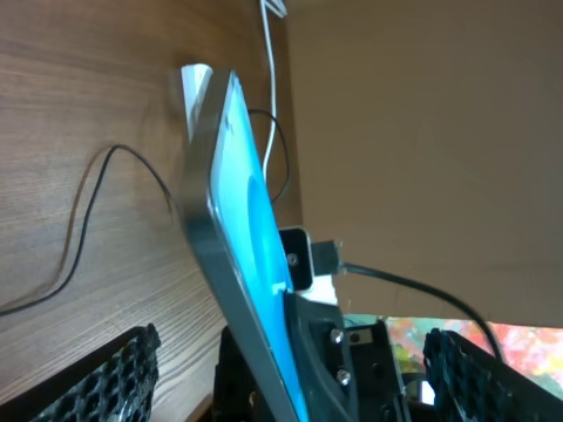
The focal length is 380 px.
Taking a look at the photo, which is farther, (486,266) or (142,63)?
(486,266)

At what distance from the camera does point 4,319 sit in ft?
1.087

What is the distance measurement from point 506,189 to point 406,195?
0.206m

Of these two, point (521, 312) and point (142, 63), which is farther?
point (521, 312)

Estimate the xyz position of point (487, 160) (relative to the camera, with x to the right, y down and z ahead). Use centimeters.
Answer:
(43.8, -10.9, 78.7)

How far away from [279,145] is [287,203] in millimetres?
134

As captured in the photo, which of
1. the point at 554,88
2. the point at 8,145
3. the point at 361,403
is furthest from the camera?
the point at 554,88

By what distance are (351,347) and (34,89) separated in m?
0.356

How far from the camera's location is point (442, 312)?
89.9 cm

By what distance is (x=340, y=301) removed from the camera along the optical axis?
0.975 m

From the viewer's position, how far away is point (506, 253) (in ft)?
2.643

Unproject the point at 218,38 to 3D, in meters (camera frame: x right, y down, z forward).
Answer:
(-0.102, -0.284, 0.628)

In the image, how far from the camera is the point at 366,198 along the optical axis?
89.5 centimetres

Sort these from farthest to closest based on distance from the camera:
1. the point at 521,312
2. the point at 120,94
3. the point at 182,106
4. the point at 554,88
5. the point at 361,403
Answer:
the point at 521,312 → the point at 554,88 → the point at 182,106 → the point at 120,94 → the point at 361,403

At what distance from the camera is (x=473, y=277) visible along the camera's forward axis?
0.838 m

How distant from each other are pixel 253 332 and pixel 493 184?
2.748ft

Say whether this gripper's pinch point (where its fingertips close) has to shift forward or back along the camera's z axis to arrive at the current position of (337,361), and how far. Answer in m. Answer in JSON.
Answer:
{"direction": "forward", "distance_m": 0.076}

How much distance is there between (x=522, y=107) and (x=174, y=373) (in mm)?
804

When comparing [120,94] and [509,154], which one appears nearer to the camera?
[120,94]

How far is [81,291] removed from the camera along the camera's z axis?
0.398 metres

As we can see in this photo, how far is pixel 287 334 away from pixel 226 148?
0.082 m

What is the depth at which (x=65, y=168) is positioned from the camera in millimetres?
383

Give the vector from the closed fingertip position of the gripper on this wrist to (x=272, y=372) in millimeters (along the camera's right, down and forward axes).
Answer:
(-6, 12, 13)

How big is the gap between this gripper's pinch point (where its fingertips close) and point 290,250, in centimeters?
15.1

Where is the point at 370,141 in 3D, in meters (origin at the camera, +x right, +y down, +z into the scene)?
(0.204, -0.161, 0.868)

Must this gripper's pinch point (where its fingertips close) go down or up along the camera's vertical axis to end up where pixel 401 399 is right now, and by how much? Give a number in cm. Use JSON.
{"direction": "down", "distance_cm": 6.1}

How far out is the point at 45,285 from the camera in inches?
14.32
